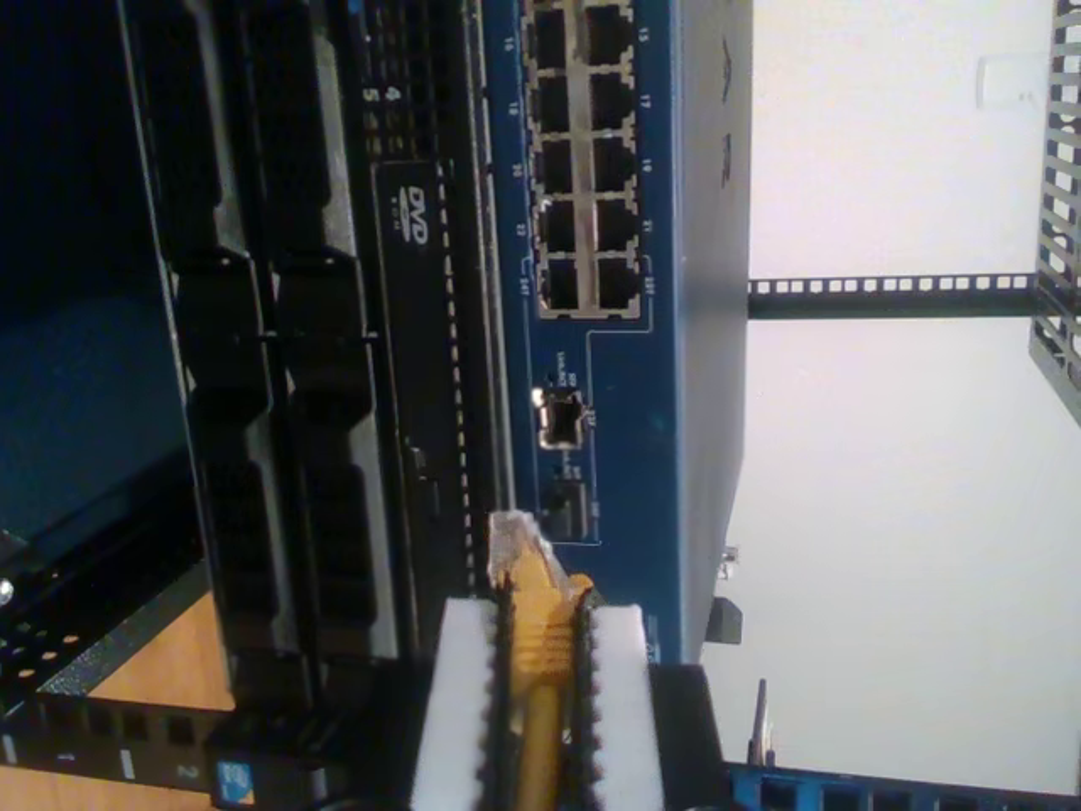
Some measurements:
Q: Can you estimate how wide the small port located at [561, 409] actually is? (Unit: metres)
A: 0.012
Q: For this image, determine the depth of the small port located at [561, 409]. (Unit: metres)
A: 0.261
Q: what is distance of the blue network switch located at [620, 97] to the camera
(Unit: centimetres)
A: 23.6
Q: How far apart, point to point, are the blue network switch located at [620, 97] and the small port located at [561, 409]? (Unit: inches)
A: 3.0
